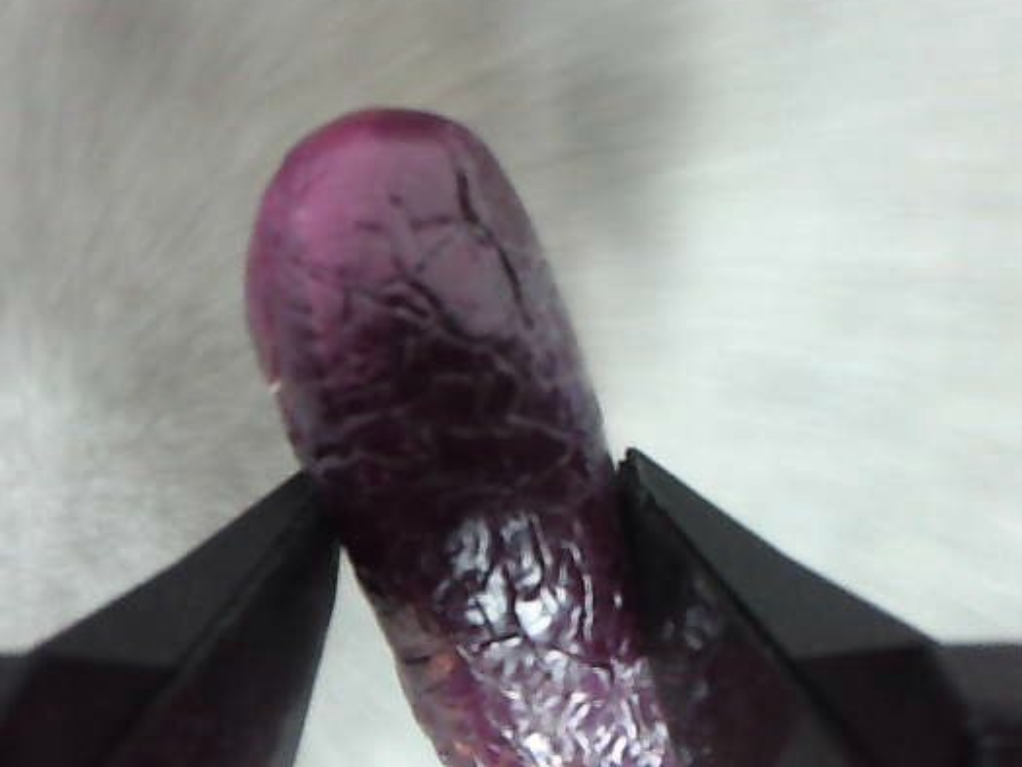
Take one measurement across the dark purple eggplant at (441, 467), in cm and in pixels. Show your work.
True size ~ 3.6 cm
Opposite edges: (328, 511), (597, 407)
Size in the image = sqrt((597 - 328)**2 + (511 - 407)**2) = 288 px
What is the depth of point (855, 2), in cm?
19.0
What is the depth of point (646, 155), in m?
0.182
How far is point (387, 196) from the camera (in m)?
0.096
